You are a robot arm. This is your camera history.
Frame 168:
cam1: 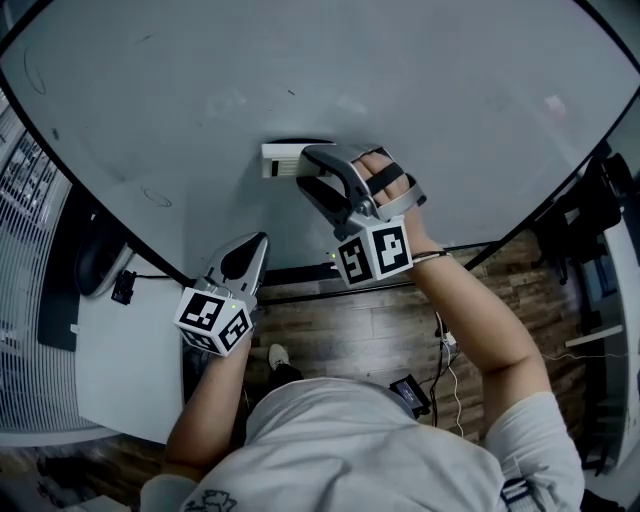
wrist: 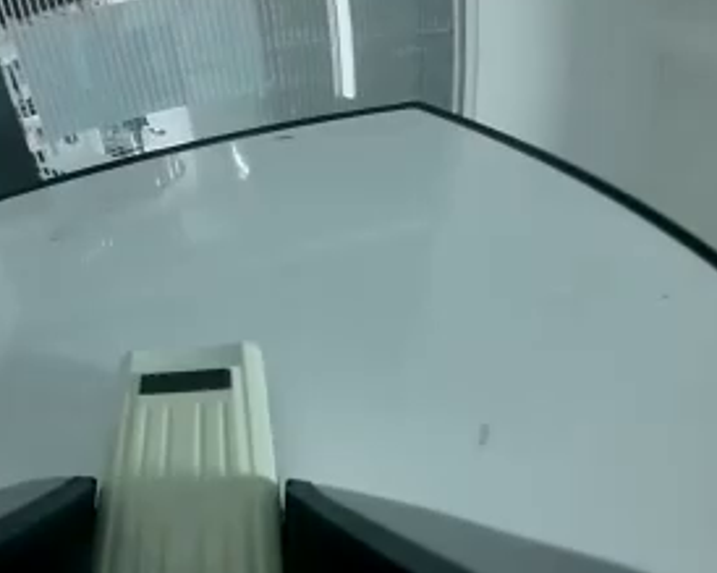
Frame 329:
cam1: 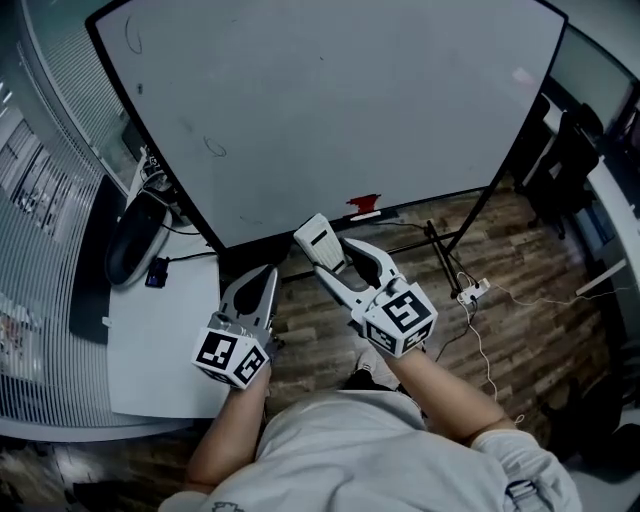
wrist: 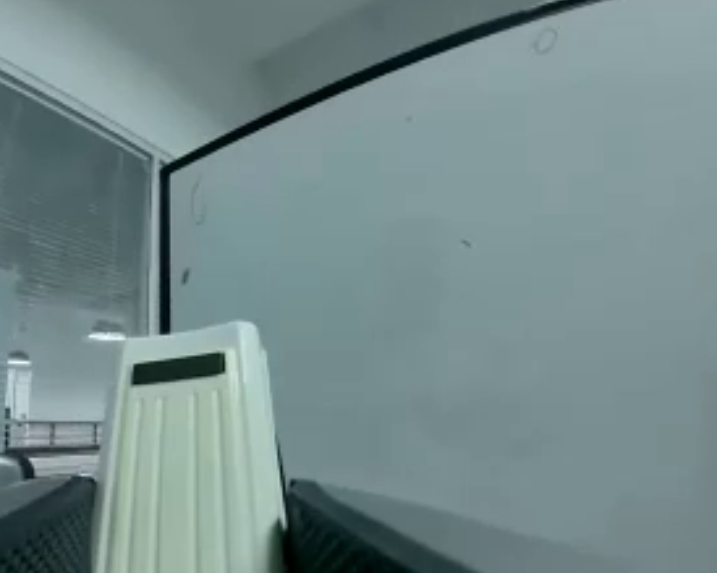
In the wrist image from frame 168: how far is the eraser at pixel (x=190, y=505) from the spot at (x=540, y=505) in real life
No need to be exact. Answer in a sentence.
That's roughly 5 inches.
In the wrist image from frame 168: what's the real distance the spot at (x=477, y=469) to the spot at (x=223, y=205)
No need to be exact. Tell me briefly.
10 inches
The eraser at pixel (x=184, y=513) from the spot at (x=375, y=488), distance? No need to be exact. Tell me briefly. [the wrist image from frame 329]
Just about 14 inches.
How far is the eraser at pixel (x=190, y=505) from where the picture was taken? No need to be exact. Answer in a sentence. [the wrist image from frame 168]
That's 3 inches.
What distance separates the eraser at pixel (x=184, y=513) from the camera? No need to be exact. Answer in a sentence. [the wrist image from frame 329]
I'd say 4 inches.
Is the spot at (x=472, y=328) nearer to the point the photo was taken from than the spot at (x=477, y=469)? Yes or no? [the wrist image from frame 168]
No
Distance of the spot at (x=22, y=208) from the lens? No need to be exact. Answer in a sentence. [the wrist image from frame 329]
I'd say 35 inches.
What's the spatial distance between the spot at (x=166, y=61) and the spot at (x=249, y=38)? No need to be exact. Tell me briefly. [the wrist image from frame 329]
About 38 inches apart.
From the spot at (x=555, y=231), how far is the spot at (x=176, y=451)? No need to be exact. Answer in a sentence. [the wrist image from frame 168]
It comes to 11 inches.
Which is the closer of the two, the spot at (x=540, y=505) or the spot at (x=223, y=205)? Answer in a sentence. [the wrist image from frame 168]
That's the spot at (x=540, y=505).
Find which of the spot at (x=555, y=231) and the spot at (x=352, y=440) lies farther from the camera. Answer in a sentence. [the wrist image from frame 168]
It's the spot at (x=555, y=231).
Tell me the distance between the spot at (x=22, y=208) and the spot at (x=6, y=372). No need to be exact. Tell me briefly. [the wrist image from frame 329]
approx 20 inches
